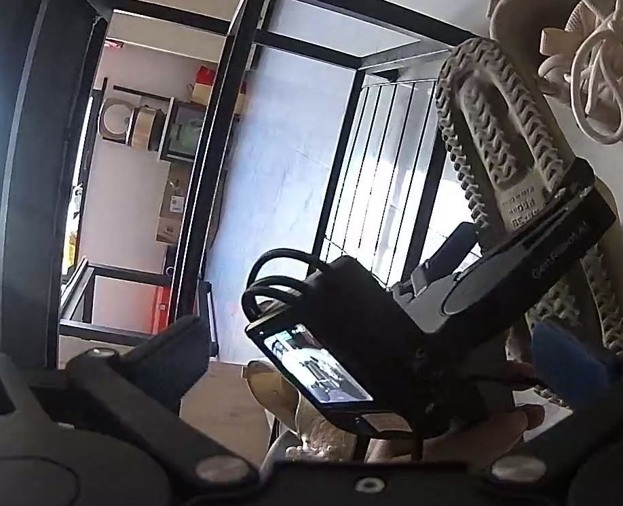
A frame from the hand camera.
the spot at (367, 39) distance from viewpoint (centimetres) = 88.8
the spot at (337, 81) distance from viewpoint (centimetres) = 101.8
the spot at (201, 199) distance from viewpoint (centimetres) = 42.3
